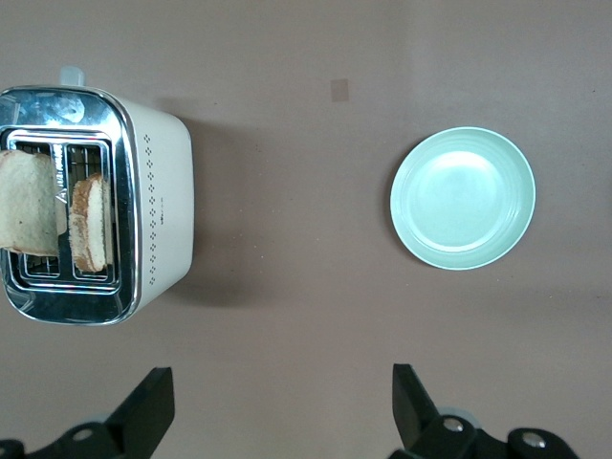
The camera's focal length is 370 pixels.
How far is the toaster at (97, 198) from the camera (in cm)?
38.3
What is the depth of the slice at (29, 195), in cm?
37.0
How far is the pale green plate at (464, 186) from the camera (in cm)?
51.0
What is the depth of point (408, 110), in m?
0.516
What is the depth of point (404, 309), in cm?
56.5
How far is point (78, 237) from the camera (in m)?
0.353
